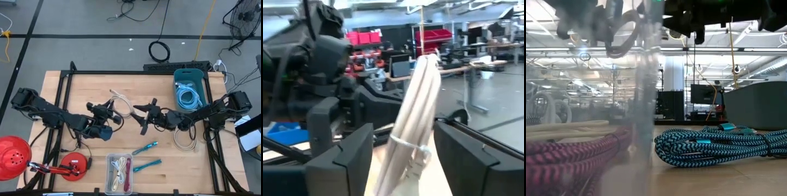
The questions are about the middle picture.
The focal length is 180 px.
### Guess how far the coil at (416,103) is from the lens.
11.2 centimetres.

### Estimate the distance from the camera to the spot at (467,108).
302.2 centimetres.

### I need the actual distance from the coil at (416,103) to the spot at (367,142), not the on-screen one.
4.4 centimetres.

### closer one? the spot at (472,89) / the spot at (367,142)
The spot at (367,142).

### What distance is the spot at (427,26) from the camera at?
519.6 centimetres.

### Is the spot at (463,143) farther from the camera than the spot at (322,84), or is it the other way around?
The spot at (322,84).

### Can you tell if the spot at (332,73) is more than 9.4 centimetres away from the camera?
Yes.

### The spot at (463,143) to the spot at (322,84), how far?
17.5 centimetres.

